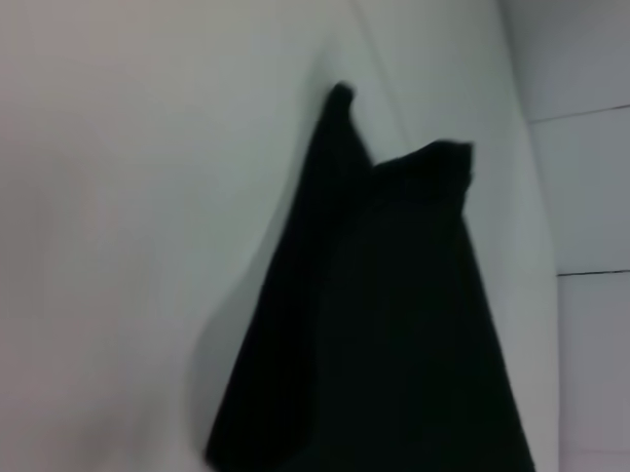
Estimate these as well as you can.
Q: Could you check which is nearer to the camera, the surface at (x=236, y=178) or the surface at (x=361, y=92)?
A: surface at (x=236, y=178)
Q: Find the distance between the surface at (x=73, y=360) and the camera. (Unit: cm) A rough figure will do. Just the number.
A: 16
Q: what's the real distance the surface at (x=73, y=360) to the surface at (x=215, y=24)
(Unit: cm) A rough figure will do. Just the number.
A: 14
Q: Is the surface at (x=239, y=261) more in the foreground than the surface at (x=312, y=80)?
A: Yes
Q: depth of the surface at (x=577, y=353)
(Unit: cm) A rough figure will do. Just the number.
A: 106
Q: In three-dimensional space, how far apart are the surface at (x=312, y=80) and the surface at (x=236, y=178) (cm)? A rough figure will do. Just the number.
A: 10
